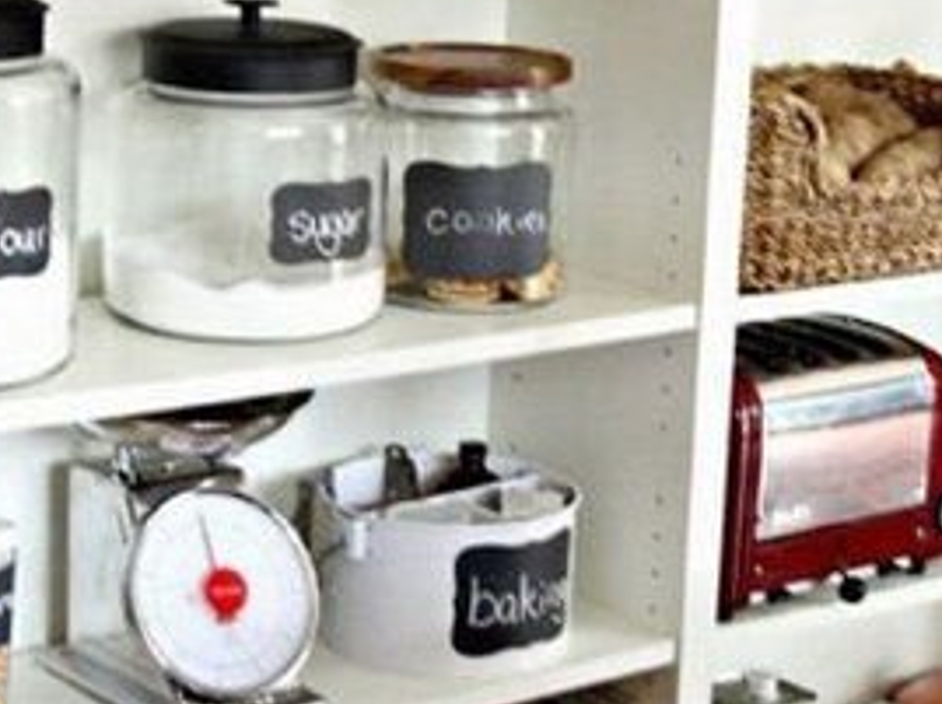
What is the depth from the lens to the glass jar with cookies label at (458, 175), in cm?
231.8
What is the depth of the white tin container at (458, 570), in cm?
233.8
